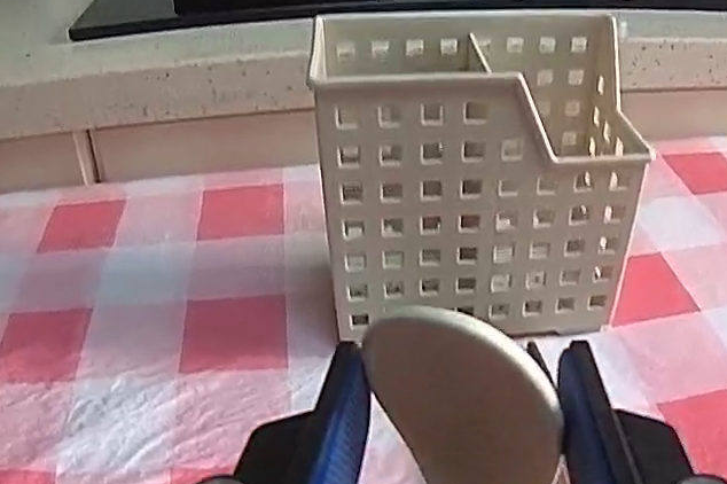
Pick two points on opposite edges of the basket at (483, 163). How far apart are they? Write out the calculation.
Real size ≈ 14.2 cm
Opposite edges: (321, 177), (645, 169)
Size in the image = √((645 - 321)² + (177 - 169)²) = 324 px
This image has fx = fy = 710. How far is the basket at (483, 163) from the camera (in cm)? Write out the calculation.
Distance = focal length · real size / size in the image = 710 · 14.2 / 324 = 31.1 cm
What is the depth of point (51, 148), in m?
0.445
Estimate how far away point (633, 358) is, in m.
0.352
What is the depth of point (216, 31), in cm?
47.7
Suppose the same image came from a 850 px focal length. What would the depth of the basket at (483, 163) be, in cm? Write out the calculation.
Distance = focal length · real size / size in the image = 850 · 14.2 / 324 = 37.3 cm
